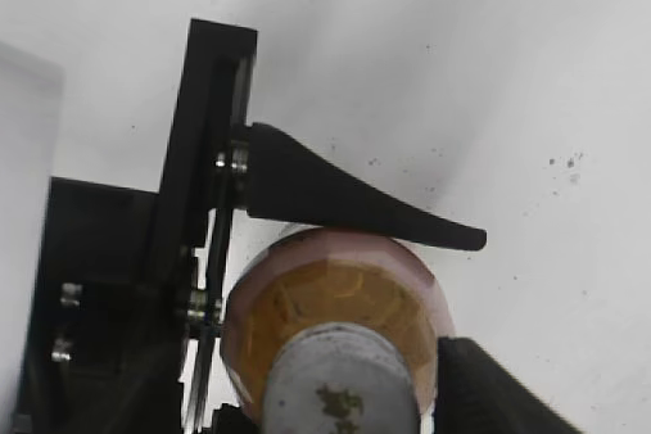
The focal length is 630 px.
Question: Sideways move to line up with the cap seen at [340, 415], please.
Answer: 0.5 cm to the right

